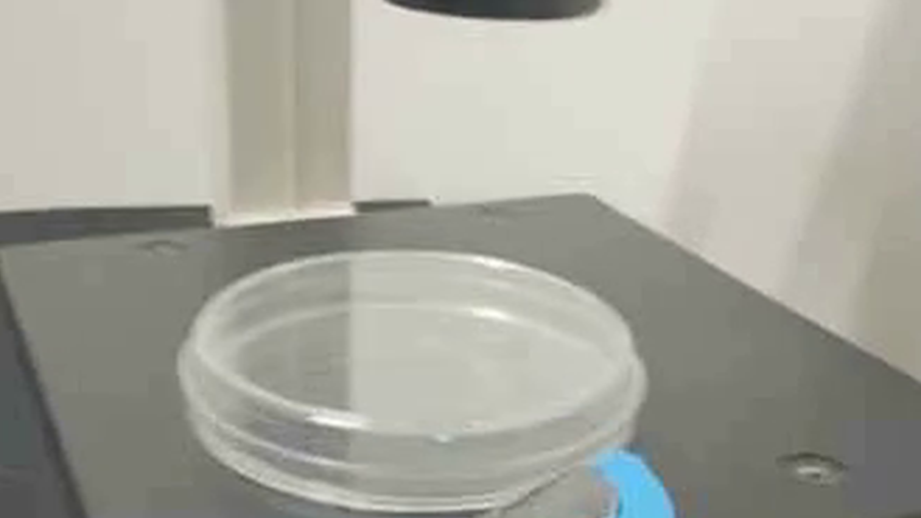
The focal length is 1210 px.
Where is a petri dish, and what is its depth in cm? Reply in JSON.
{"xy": [356, 379], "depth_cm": 24.3}
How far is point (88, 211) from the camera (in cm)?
87.9
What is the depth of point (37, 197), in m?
0.871
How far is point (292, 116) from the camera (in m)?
0.370
